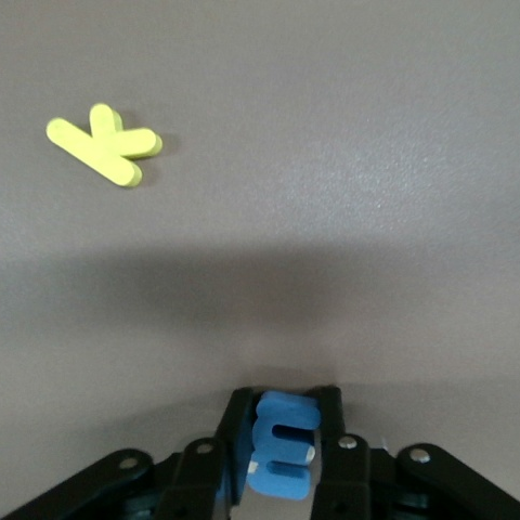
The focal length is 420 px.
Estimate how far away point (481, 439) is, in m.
0.159
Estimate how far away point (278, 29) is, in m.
0.148
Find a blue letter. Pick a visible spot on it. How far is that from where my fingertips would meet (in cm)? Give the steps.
Where the fingertips would meet: at (285, 414), depth ≈ 16.4 cm
Blue letter: at (282, 443), depth ≈ 14.8 cm
Forward = object depth - fingertip depth = 14.8 - 16.4 = -1.6 cm
Right of the fingertips ≈ 0.0 cm
Down from the fingertips ≈ 0.5 cm
Distance = sqrt(forward^2 + right^2 + down^2) = sqrt((-1.6)^2 + 0.0^2 + 0.5^2) = 1.7 cm
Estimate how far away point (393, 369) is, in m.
0.156
